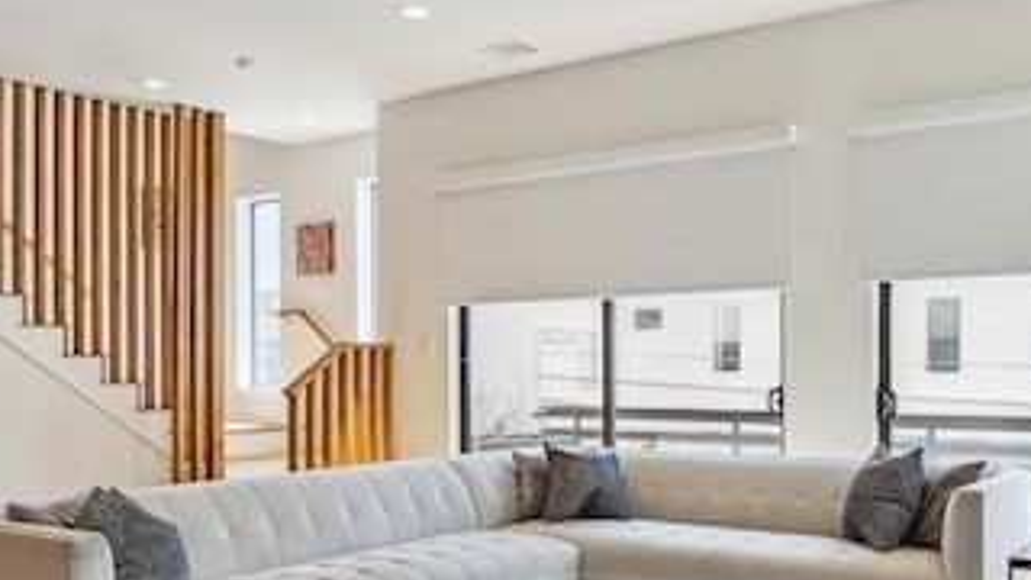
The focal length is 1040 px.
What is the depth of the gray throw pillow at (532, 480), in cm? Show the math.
Opposite edges: (529, 448), (532, 521)
True size ≈ 33.6 cm
Size in pixels = √((532 − 529)² + (521 − 448)²) = 73 px
Depth = focal length × true size ÷ size in pixels = 1040 × 33.6 ÷ 73 = 478.7 cm
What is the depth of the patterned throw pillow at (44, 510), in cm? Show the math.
Opposite edges: (5, 506), (95, 490)
True size ≈ 26.1 cm
Size in pixels = √((95 − 5)² + (506 − 490)²) = 91 px
Depth = focal length × true size ÷ size in pixels = 1040 × 26.1 ÷ 91 = 298.3 cm
